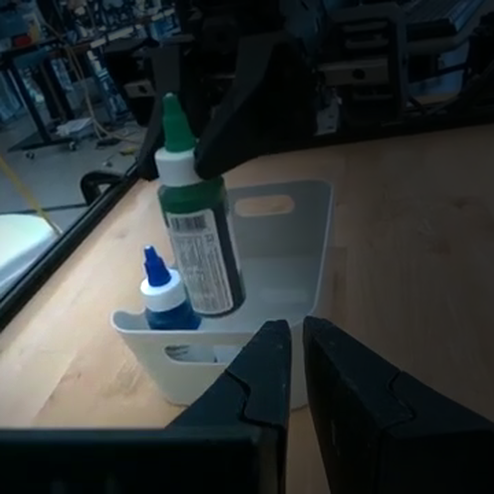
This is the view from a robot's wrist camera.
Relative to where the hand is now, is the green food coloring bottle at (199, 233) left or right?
left
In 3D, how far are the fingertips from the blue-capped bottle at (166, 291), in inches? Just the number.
7.1
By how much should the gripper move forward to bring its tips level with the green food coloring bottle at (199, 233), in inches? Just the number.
4.6
